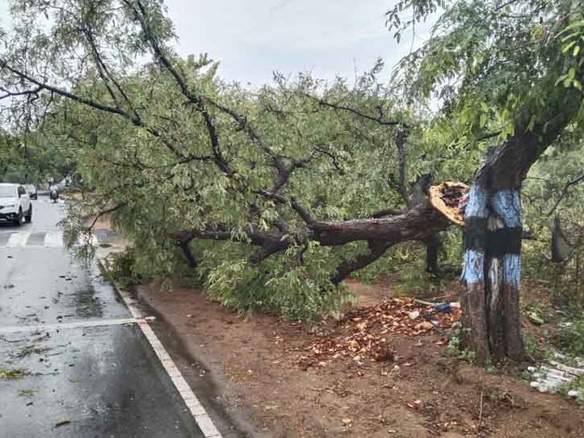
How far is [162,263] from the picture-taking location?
963cm

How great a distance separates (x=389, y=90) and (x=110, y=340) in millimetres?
5548

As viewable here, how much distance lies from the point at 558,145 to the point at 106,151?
22.6ft

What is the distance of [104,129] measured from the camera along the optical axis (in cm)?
846

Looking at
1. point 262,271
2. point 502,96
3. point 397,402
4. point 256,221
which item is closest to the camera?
point 502,96

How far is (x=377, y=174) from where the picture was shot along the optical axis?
323 inches

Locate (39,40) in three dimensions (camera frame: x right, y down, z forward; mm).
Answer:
(-3437, -2440, 6535)

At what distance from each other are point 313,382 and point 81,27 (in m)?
5.61

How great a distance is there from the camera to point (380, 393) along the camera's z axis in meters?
5.45

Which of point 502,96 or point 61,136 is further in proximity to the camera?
point 61,136

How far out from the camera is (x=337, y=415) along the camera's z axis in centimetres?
498

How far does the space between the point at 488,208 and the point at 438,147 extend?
1.71 metres

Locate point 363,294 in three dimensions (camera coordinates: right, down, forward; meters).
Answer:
(1.64, 1.73, 11.04)

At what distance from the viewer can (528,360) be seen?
5.72 m

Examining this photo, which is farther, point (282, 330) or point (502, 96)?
point (282, 330)

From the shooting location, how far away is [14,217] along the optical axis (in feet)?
69.7

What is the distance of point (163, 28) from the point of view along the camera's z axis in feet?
20.4

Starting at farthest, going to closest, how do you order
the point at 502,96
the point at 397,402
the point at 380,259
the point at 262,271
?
1. the point at 380,259
2. the point at 262,271
3. the point at 397,402
4. the point at 502,96

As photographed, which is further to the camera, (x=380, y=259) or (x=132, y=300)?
(x=380, y=259)

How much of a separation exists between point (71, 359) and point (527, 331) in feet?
20.7

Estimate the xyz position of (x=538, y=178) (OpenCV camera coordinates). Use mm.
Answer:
(4899, -812, 9624)

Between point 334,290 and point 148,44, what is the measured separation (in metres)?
4.81

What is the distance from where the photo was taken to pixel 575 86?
10.6 feet
